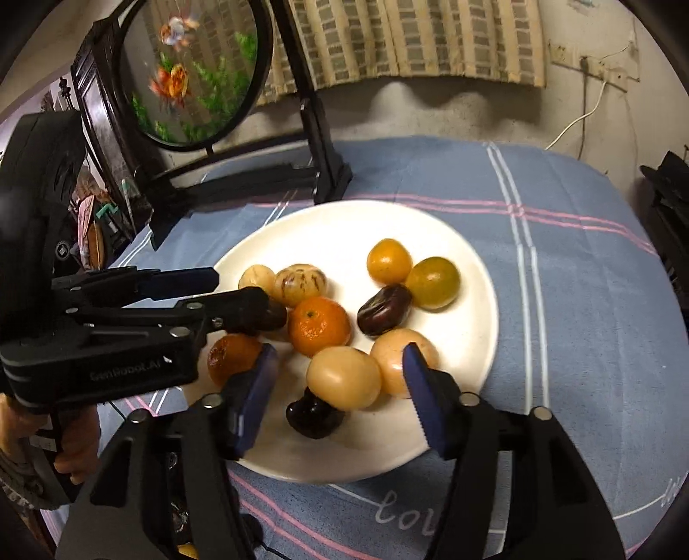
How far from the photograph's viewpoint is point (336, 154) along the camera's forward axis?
33.5 cm

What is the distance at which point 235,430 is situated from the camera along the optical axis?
0.067 m

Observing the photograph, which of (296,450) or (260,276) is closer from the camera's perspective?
(296,450)

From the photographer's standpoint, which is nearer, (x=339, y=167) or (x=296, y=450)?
(x=296, y=450)

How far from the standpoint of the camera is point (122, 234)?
64.77 inches

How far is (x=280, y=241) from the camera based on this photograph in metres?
0.277

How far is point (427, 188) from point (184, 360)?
0.304 meters

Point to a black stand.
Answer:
[193,73]

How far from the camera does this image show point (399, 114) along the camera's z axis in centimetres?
77.0

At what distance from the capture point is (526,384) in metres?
0.133

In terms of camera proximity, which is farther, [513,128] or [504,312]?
[513,128]

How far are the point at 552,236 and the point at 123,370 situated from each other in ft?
1.043

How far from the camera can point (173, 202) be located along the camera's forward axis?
0.415 meters

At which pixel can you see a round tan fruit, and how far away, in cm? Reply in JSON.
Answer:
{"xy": [345, 377], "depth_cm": 14.0}

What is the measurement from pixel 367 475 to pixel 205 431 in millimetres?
92

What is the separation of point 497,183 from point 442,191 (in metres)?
0.074

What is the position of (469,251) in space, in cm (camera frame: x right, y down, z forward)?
(10.1, -2.4, 19.1)

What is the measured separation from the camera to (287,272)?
207 millimetres

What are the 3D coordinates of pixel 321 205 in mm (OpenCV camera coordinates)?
(-22, -82, 278)
